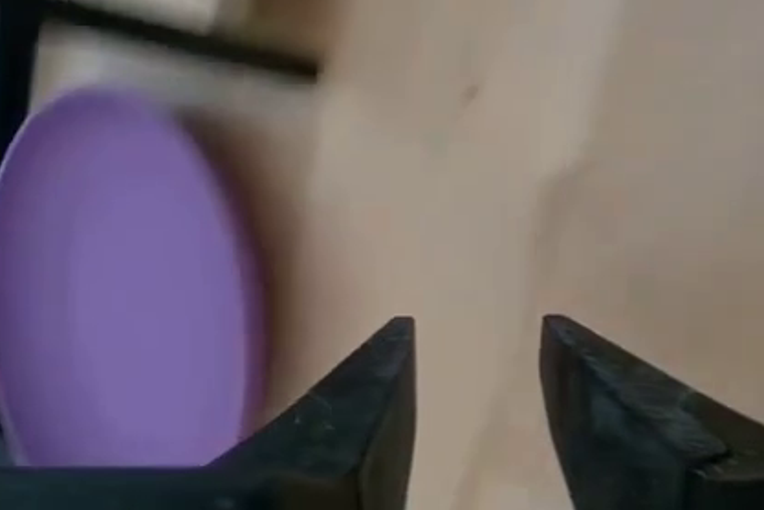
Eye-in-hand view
How far are the gripper fingertips from the purple plate at (109, 276)? Roughly is fine. Don't use digits. Twenty-two centimetres.
